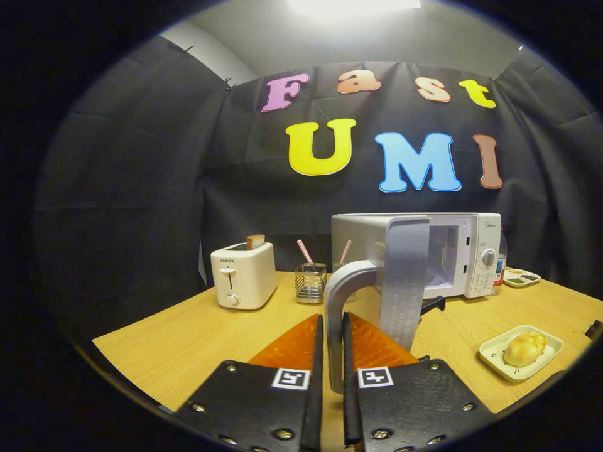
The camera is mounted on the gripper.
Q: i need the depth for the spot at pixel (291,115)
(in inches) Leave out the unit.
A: 33.5
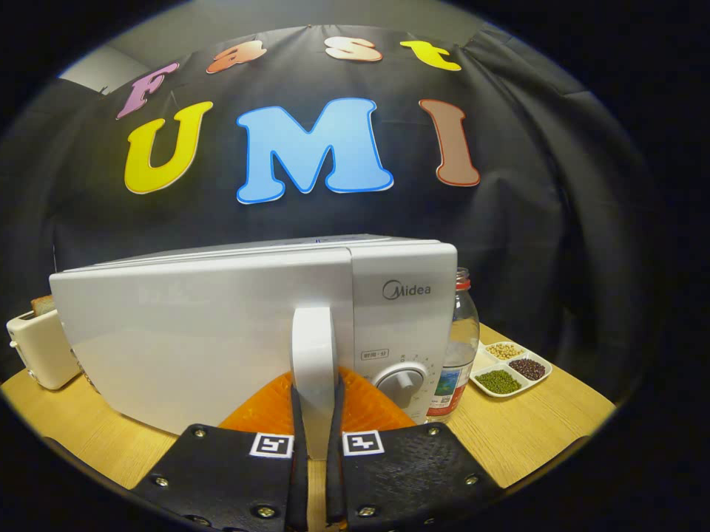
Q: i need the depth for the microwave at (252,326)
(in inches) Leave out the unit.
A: 5.5
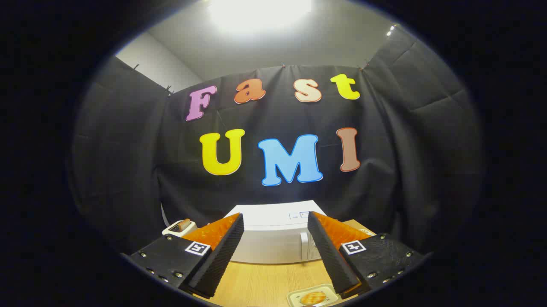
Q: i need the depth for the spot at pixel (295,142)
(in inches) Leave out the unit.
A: 30.1
